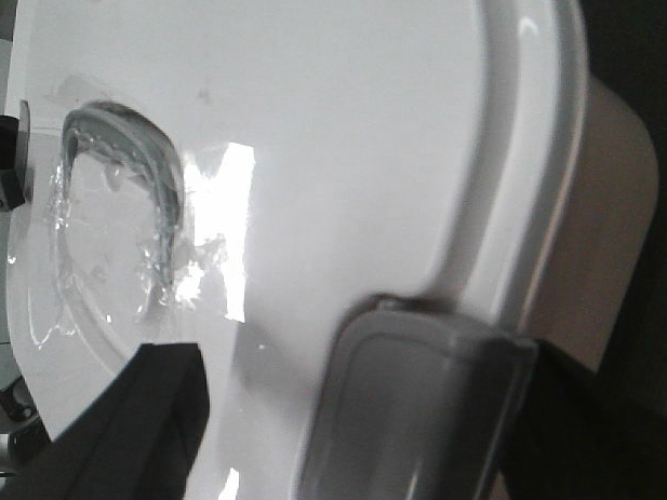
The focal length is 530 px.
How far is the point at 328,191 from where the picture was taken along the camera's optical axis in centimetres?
10.8

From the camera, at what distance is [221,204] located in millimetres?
140

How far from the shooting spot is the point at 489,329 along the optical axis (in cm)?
8.7

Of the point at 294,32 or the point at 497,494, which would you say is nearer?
the point at 497,494

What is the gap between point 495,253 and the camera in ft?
0.287

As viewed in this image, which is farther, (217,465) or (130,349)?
(130,349)

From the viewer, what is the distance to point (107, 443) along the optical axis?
8.0 cm

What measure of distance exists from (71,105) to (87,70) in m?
0.023

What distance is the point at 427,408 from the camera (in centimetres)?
8.8

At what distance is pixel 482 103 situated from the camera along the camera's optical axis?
0.272 ft

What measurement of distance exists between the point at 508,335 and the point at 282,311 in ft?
0.168

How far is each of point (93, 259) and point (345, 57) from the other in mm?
151

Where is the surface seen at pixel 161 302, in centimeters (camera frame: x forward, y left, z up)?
(16.7, 5.3, -1.6)

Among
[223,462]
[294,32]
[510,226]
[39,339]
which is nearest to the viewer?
[510,226]

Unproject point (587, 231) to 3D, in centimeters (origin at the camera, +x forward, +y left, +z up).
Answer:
(10.7, -5.1, 0.4)

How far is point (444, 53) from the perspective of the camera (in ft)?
0.286

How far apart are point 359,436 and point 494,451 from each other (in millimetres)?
23

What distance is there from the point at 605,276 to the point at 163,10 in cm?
14.6

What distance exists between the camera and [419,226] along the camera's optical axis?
9.1cm

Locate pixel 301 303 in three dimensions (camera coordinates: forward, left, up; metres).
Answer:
(0.115, 0.007, -0.012)

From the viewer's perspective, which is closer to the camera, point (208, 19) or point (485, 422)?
point (485, 422)

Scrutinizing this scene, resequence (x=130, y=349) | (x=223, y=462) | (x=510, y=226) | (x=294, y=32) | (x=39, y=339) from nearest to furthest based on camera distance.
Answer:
(x=510, y=226)
(x=294, y=32)
(x=223, y=462)
(x=130, y=349)
(x=39, y=339)
